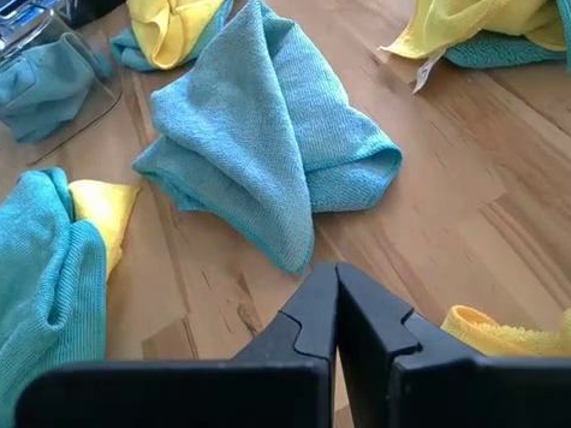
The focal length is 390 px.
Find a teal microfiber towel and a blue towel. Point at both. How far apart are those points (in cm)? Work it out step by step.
Teal microfiber towel: at (7, 320), depth: about 27.3 cm
Blue towel: at (268, 155), depth: about 25.1 cm
Gap in the image plane: about 21.8 cm
Depth gap = 27.3 - 25.1 = 2.2 cm
Total distance = sqrt(gap in the image plane^2 + depth gap^2) = sqrt(21.8^2 + 2.2^2) = 21.9 cm
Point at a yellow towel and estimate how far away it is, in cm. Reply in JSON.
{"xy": [170, 17], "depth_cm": 44.4}
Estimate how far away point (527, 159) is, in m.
0.235
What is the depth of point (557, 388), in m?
0.034
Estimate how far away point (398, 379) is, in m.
0.057
